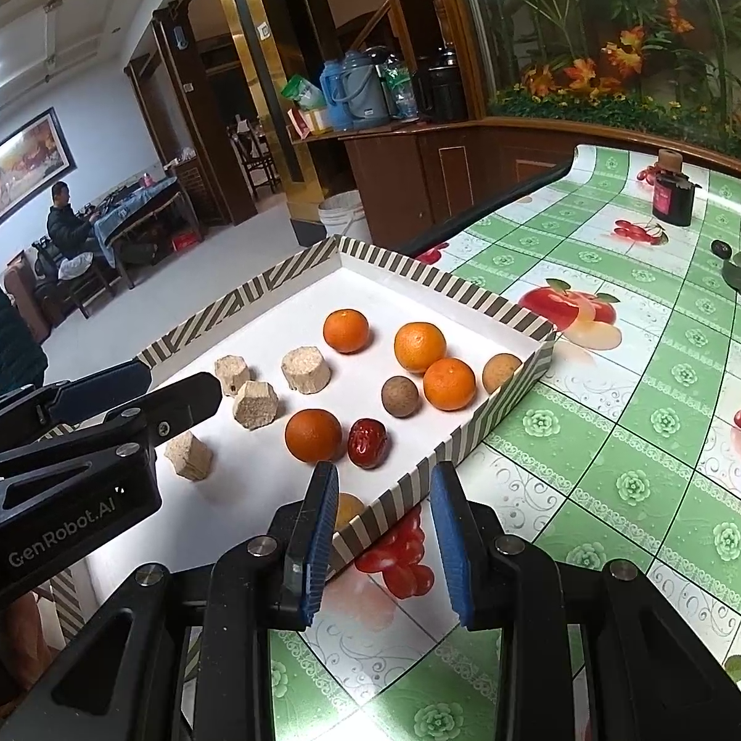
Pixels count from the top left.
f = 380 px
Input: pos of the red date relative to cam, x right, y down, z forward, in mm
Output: -5, 35, 201
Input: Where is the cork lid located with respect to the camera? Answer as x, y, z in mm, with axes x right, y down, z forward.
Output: 352, -263, 298
